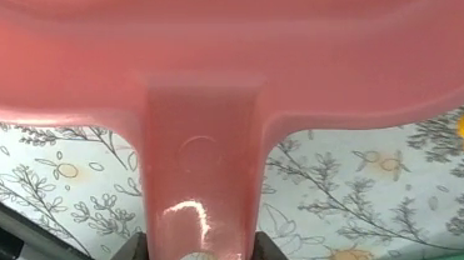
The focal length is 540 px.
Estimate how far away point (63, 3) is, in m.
0.12
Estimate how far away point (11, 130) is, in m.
0.23
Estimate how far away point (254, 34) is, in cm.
11.6
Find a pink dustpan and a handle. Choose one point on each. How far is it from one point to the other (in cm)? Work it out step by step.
Pink dustpan: pixel (210, 10), depth ≈ 11.8 cm
Handle: pixel (203, 160), depth ≈ 11.1 cm
Gap across the image ≈ 3.3 cm
Depth gap = 11.8 - 11.1 = 0.7 cm
Straight-line distance = √(gap across the image² + depth gap²) = √(3.3² + 0.7²) = 3.4 cm
